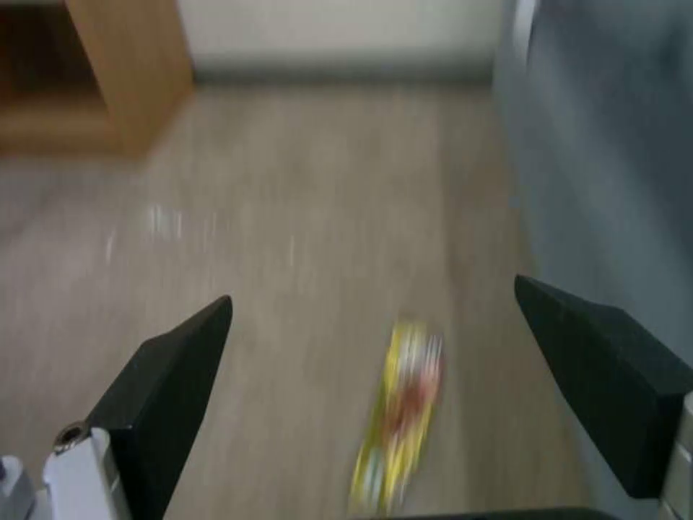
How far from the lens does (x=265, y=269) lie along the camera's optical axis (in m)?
0.588

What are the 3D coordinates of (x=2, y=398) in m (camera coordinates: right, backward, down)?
(-0.470, -0.482, 0.147)

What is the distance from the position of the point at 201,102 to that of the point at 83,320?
22.23 inches

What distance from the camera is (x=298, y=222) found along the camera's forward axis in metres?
0.652

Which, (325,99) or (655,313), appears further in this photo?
(325,99)

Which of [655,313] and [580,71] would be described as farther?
[580,71]

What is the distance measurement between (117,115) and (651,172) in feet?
2.839

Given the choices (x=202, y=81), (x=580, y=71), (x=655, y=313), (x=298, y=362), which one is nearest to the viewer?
(x=655, y=313)

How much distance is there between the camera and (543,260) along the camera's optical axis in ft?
1.485

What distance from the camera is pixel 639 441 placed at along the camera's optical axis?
77mm

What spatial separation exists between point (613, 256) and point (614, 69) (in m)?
0.121

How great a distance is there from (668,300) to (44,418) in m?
0.664

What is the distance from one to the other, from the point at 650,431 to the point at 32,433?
61.4 cm

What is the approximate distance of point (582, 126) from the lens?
349 millimetres

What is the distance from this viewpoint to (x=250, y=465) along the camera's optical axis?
1.343 feet

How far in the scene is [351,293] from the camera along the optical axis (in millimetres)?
547

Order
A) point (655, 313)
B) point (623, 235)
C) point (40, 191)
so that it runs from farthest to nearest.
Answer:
point (40, 191) → point (623, 235) → point (655, 313)

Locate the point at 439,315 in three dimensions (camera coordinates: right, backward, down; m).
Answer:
(0.135, -0.514, 0.066)

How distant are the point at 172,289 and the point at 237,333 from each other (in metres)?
0.146

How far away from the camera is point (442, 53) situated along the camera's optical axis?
902 millimetres

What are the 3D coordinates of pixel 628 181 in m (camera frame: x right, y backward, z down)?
(0.223, -0.279, -0.043)

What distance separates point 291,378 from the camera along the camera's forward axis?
47.1cm
